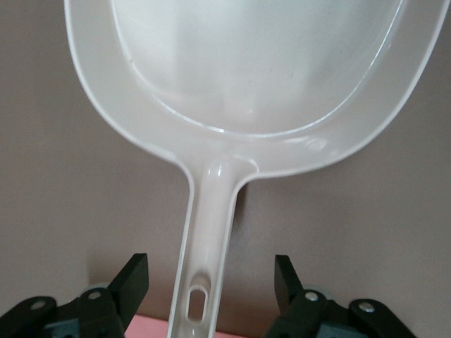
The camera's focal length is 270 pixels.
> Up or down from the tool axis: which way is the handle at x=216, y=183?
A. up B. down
A. up
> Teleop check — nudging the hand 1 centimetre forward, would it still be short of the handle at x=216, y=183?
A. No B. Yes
B. Yes
